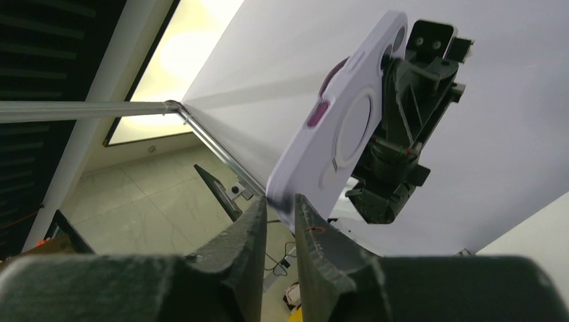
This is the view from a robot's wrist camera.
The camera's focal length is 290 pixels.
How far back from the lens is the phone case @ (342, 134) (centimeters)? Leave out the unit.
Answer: 18.0
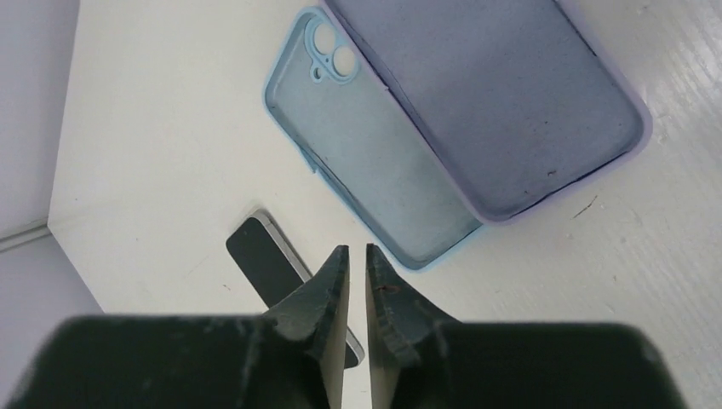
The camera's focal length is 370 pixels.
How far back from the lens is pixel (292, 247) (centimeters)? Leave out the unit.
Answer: 29.1
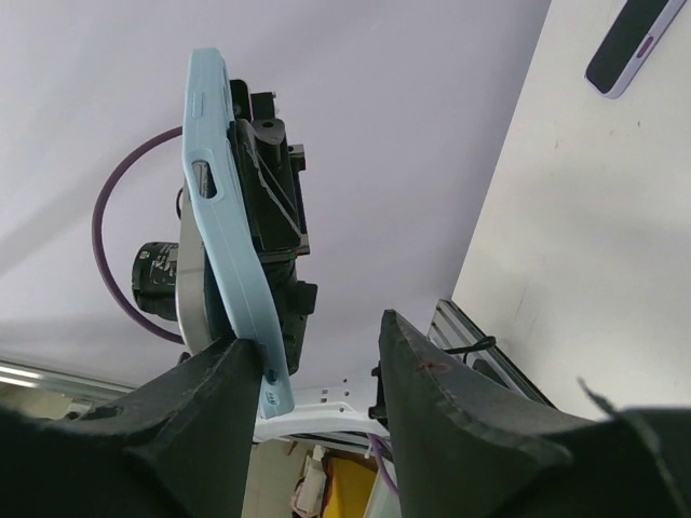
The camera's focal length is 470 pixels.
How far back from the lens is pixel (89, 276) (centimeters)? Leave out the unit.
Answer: 76.1
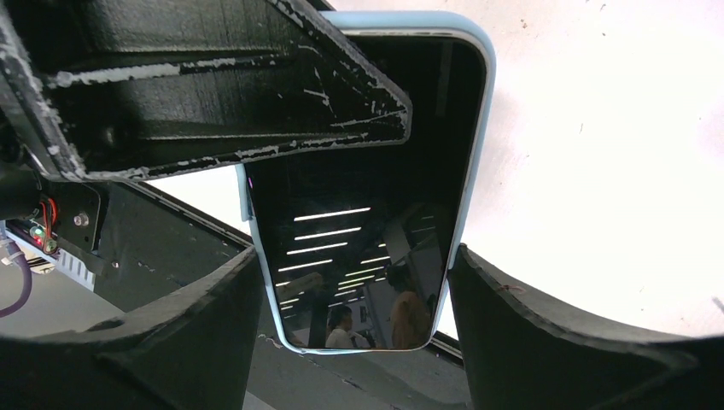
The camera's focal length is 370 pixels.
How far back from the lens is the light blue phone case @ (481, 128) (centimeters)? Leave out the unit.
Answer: 12.0
